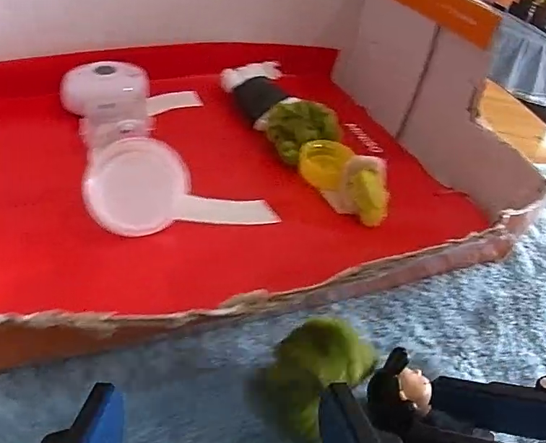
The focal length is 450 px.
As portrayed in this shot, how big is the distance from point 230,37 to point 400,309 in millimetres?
218

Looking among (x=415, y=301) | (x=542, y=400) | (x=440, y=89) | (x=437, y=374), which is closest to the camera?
(x=542, y=400)

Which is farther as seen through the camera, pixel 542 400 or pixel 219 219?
pixel 219 219

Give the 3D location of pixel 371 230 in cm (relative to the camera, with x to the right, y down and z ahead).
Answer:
(4.8, 0.4, 21.2)

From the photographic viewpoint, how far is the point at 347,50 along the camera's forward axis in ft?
1.099

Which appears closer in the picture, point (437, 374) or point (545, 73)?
point (437, 374)

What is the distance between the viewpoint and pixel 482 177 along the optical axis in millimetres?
241

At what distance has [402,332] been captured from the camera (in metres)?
0.178

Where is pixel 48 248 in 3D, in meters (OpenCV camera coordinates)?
(-0.091, 0.009, 0.163)

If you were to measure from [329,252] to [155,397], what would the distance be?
3.86 inches

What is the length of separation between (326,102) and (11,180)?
219mm

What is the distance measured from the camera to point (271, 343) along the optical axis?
16.0 cm

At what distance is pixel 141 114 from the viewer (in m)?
0.229

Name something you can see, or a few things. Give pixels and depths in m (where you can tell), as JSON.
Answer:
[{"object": "green fuzzy tuft", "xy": [317, 378]}, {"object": "yellow cap", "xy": [325, 159], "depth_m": 0.245}, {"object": "cut-down cardboard box", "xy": [74, 331], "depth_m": 0.104}]

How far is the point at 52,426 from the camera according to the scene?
11.6 cm

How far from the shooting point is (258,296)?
0.120 meters

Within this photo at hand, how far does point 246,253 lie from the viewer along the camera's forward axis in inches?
7.20
